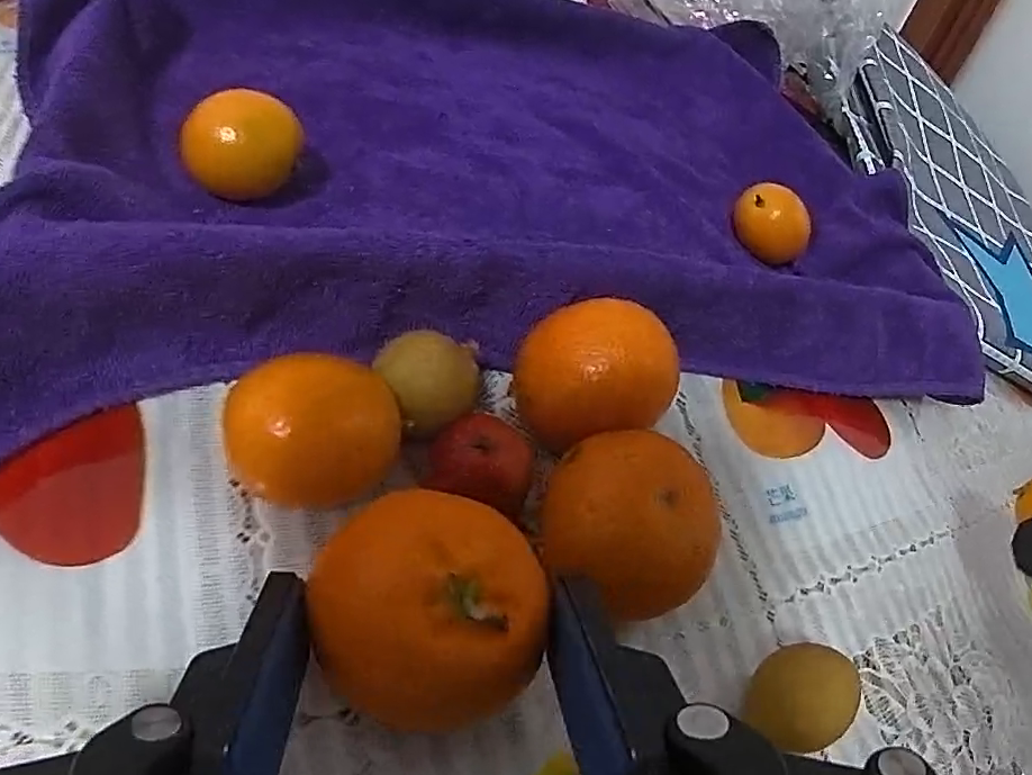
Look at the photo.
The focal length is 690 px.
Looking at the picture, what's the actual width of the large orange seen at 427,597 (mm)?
about 38 mm

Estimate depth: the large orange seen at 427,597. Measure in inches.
about 4.0 in

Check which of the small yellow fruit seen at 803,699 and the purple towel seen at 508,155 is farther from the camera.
the purple towel

